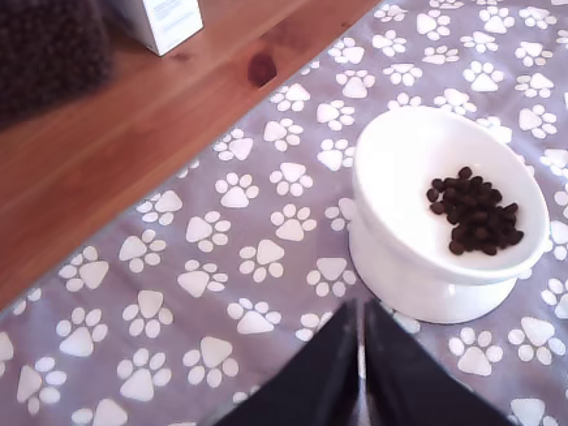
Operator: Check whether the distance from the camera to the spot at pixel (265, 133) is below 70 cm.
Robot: Yes.
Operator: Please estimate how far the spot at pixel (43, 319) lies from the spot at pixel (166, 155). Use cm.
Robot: 14.4
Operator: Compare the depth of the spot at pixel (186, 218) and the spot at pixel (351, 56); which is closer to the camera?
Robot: spot at pixel (186, 218)
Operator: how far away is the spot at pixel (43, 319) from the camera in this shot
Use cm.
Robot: 39.4
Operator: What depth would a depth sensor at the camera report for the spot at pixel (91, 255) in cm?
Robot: 41.7
